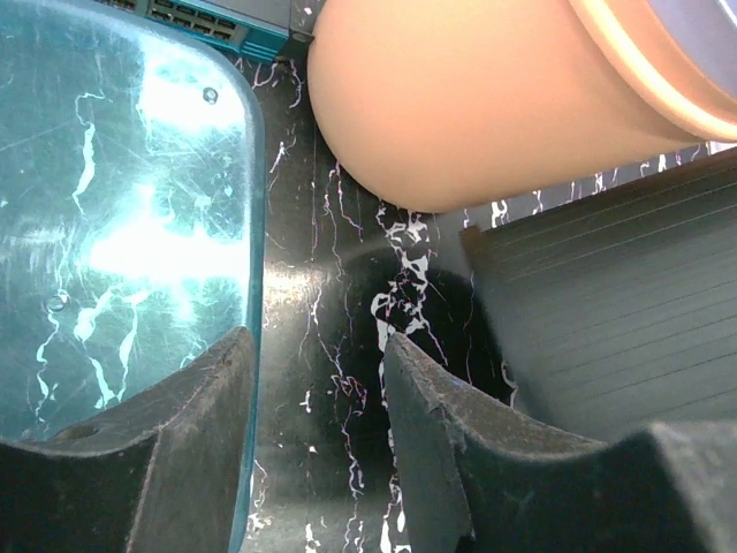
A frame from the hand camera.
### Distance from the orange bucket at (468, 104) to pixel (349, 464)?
About 26.6 cm

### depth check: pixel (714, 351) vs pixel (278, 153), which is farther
Pixel (278, 153)

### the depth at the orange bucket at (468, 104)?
About 27.2 cm

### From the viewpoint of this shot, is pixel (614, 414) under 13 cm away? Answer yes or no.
No

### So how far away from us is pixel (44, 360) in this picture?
About 27.8 cm

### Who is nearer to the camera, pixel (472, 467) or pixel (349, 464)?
Pixel (472, 467)

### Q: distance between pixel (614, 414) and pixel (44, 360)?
About 31.1 cm

